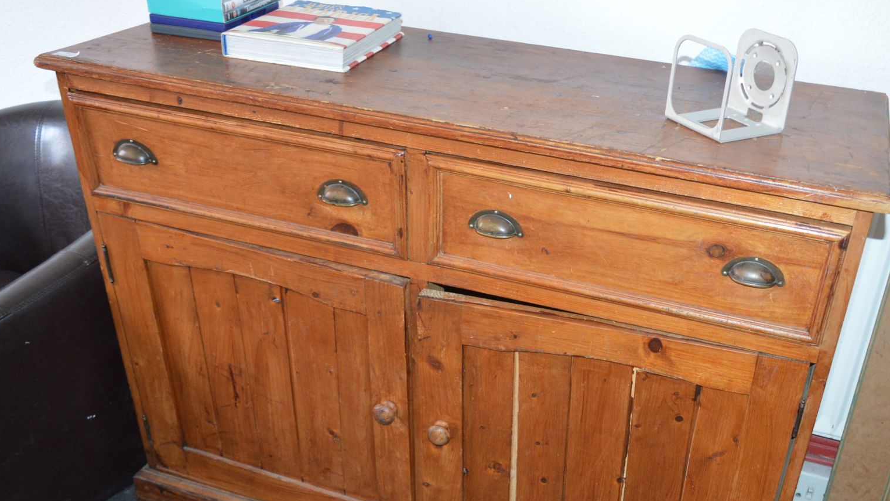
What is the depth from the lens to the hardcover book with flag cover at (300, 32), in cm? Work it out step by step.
Edge pixels: (236, 27), (391, 44)
True size across the view ≈ 25.2 cm
Size in pixels = √((391 - 236)² + (44 - 27)²) = 156 px
Focal length ≈ 870 px
Depth = focal length · true size / size in pixels = 870 · 25.2 / 156 = 140.5 cm
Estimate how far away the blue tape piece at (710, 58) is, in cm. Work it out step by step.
Edge pixels: (689, 60), (729, 68)
True size across the view ≈ 7.0 cm
Size in pixels = √((729 - 689)² + (68 - 60)²) = 41 px
Depth = focal length · true size / size in pixels = 870 · 7.0 / 41 = 148.5 cm
